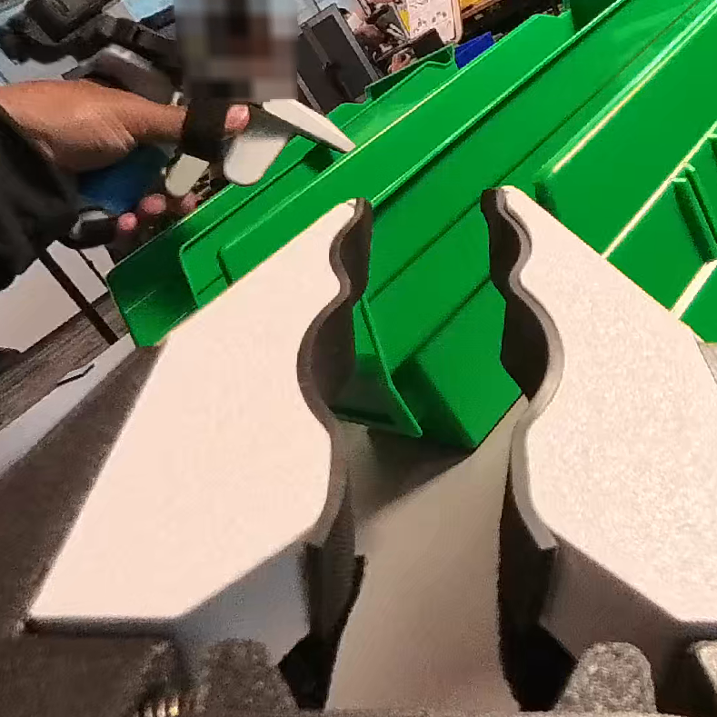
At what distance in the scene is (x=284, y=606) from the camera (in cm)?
7.6

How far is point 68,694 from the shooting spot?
64 millimetres

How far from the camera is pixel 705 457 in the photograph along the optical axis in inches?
3.09

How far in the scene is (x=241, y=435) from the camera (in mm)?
84

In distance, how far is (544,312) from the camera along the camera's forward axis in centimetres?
9.9

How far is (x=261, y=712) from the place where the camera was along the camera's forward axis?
0.062 metres
